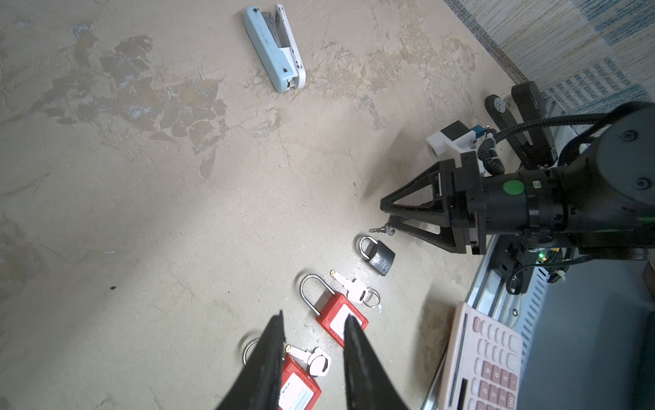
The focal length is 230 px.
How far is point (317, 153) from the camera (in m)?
0.304
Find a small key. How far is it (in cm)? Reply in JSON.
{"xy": [358, 292], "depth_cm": 28.3}
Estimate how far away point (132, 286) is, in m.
0.219
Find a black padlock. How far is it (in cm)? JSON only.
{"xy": [380, 259], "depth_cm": 28.9}
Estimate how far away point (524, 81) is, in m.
0.501
